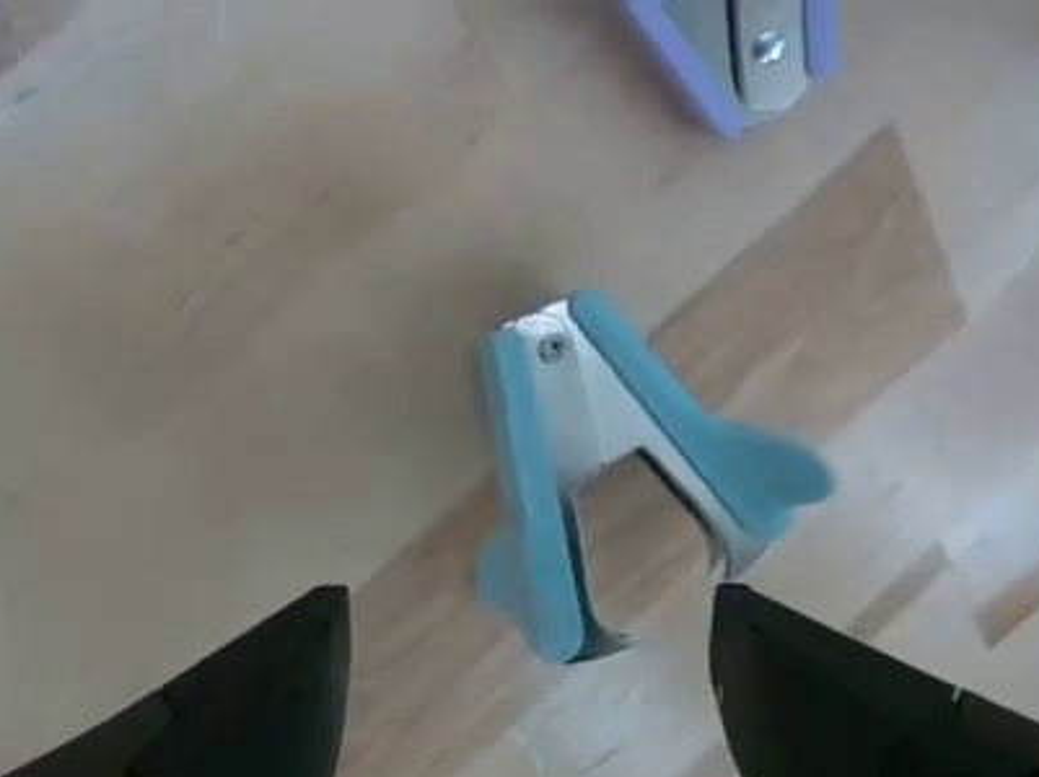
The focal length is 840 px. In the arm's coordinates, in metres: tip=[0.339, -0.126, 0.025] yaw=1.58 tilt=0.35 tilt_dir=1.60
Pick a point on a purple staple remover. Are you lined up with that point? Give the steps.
Purple staple remover: at (744, 50)
Where the gripper would land: (438, 512)
Error right in the picture ~ 0.044 m
Error up in the picture ~ 0.072 m
Picture right, in the arm's axes = (cos(yaw), sin(yaw)) = (cos(1.58), sin(1.58)) = (-0.009, 1.000)
Picture up, in the arm's axes = (-sin(yaw), cos(yaw)) = (-1.000, -0.009)
Move = error right * picture right + error up * picture up = 0.044 * (-0.009, 1.000) + 0.072 * (-1.000, -0.009) = (-0.072, 0.043) m
Goal = tip + move = (0.339, -0.126) + (-0.072, 0.043) = (0.267, -0.083) m
Length of the move = sqrt((-0.072)**2 + 0.043**2) = 0.084 m
Lined up (within 0.02 m)? 0.084 >= 0.02, so no
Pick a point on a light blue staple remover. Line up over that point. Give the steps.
Light blue staple remover: at (594, 405)
Where the gripper would land: (438, 512)
Error right in the picture ~ 0.020 m
Error up in the picture ~ 0.021 m
Picture right, in the arm's axes = (cos(yaw), sin(yaw)) = (cos(1.58), sin(1.58)) = (-0.009, 1.000)
Picture up, in the arm's axes = (-sin(yaw), cos(yaw)) = (-1.000, -0.009)
Move = error right * picture right + error up * picture up = 0.020 * (-0.009, 1.000) + 0.021 * (-1.000, -0.009) = (-0.021, 0.020) m
Goal = tip + move = (0.339, -0.126) + (-0.021, 0.020) = (0.318, -0.106) m
Length of the move = sqrt((-0.021)**2 + 0.020**2) = 0.029 m
Lined up before the move (within 0.02 m)? 0.029 >= 0.02, so no
